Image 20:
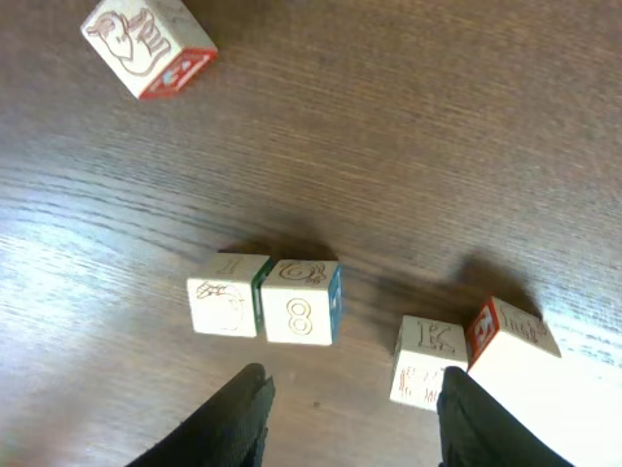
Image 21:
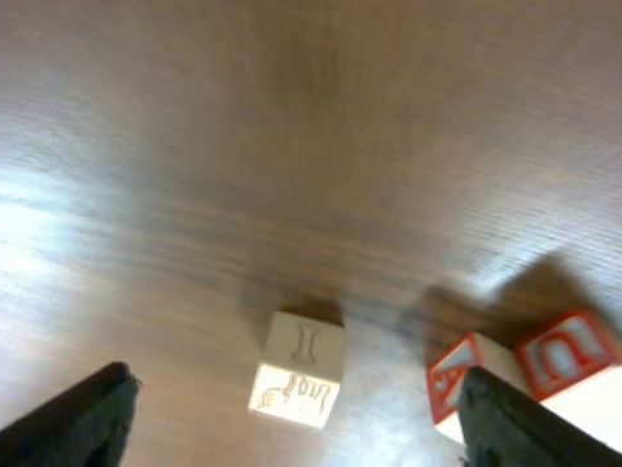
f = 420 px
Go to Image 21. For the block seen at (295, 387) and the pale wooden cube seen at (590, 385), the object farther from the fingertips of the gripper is the pale wooden cube.
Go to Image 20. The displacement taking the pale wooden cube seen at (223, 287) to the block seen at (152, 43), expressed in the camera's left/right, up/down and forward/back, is 2 centimetres to the left, 9 centimetres up and 3 centimetres back.
